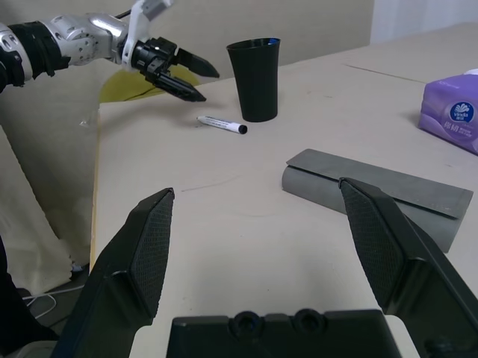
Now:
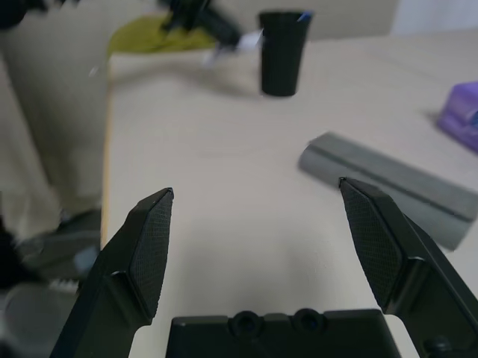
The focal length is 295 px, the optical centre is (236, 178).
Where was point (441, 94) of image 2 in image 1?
[419, 94]
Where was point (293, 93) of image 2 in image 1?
[273, 117]
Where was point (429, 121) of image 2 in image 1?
[411, 124]
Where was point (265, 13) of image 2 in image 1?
[235, 43]
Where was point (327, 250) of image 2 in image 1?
[316, 269]
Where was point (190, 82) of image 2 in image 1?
[174, 120]
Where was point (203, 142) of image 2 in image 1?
[188, 177]
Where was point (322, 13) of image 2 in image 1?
[300, 36]
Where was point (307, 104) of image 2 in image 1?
[288, 124]
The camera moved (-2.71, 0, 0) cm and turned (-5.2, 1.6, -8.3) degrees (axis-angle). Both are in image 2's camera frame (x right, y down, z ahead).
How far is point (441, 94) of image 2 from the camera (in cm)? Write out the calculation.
Match in image 1: (419, 94)
Lens distortion: small
Without the rotation = (419, 94) rotated by (5.2, -1.6, 8.3) degrees = (425, 93)
Shift in x = 425 - 441 = -16 px
Pixels from centre = 425 - 236 = 189 px
Depth = (focal length * move right - pixels from centre * move ahead) / shift = (295 * (-2.71) - 189 * 0) / (-16) = (-799.45 - 0) / (-16) = -799.45 / (-16) = 50.0 cm
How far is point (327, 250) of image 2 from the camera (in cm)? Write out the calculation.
Match in image 1: (316, 269)
Lens distortion: small
Without the rotation = (316, 269) rotated by (5.2, -1.6, 8.3) degrees = (294, 250)
Shift in x = 294 - 327 = -33 px
Pixels from centre = 294 - 236 = 58 px
Depth = (focal length * move right - pixels from centre * move ahead) / shift = (295 * (-2.71) - 58 * 0) / (-33) = (-799.45 - 0) / (-33) = -799.45 / (-33) = 24.2 cm
